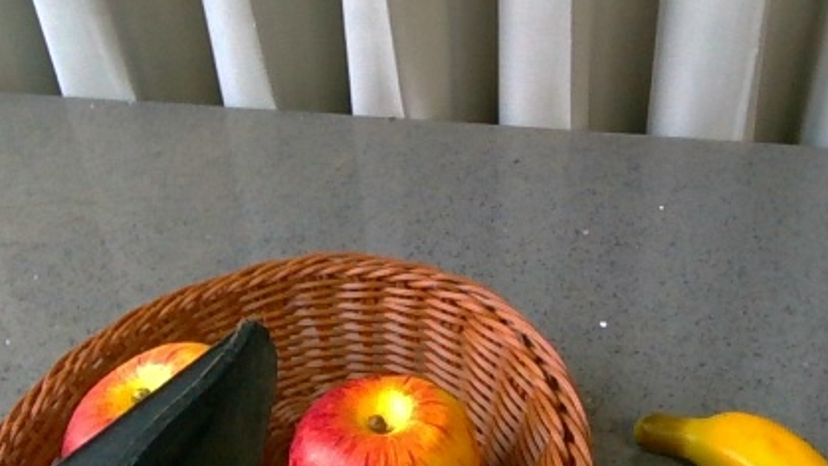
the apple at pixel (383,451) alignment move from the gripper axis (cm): 5.7 left, 15.8 down
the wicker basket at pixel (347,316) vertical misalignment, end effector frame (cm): 19.2 down
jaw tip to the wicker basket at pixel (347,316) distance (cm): 32.2
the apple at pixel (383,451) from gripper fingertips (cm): 20.8
